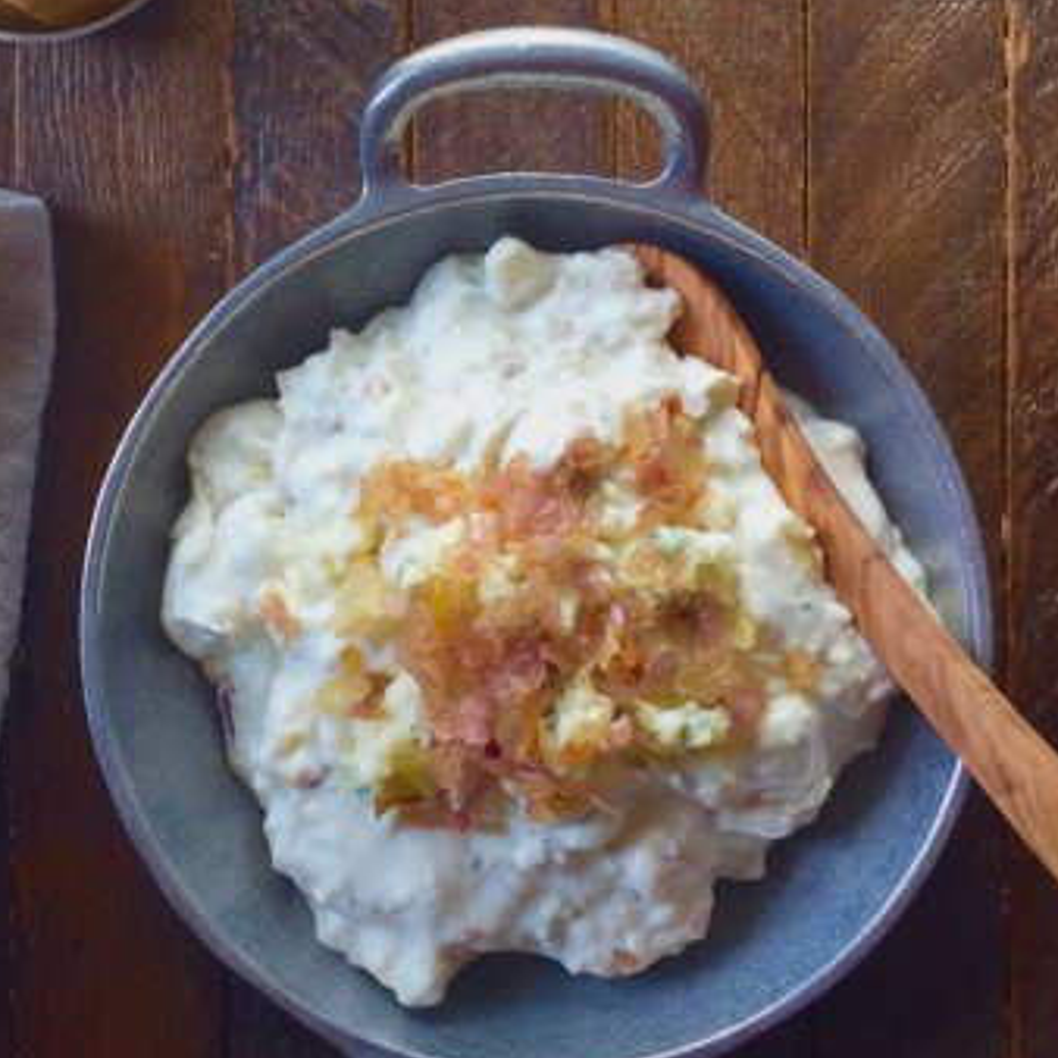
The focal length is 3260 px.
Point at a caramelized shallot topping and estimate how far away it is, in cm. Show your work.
Location: (555, 624)
Opposite edges: (330, 687), (737, 574)
Apparent span = √((737 - 330)² + (687 - 574)²) = 422 px
Real span ≈ 8.0 cm
Depth = focal length × real span / apparent span = 3260 × 8.0 / 422 = 61.8 cm
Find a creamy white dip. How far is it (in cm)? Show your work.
Location: (380, 721)
Opposite edges: (417, 289), (630, 971)
Apparent span = √((630 - 417)² + (971 - 289)²) = 714 px
Real span ≈ 14.0 cm
Depth = focal length × real span / apparent span = 3260 × 14.0 / 714 = 63.9 cm
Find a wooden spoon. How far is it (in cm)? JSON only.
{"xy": [937, 652], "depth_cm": 61.4}
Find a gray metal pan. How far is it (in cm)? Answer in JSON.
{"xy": [223, 818], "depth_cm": 67.1}
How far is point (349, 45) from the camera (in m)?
0.708
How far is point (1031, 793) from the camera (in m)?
0.601
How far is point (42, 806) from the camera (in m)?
0.706
